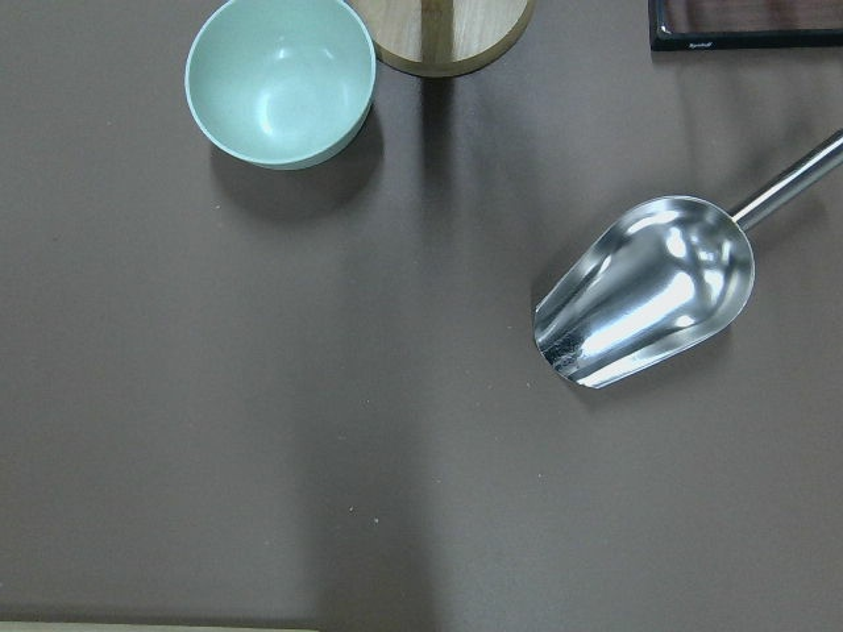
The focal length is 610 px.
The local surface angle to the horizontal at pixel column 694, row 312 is 11°.
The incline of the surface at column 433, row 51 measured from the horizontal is 1°.
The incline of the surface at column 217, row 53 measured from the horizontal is 56°.
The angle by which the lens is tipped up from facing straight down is 9°.
